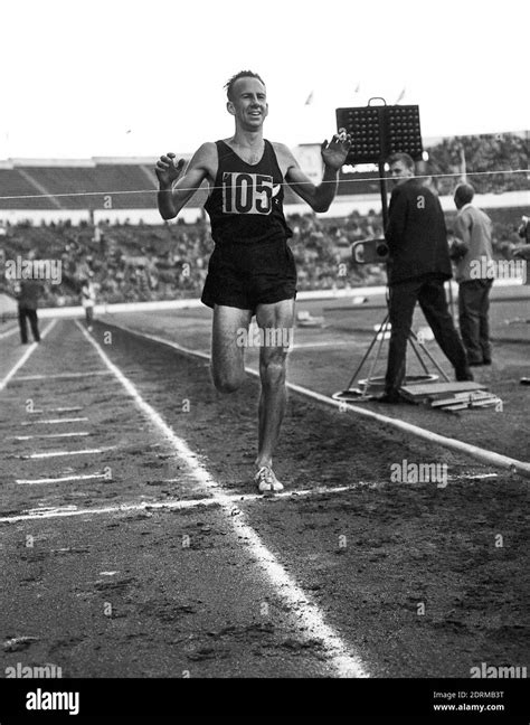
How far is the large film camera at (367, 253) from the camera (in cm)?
907.0
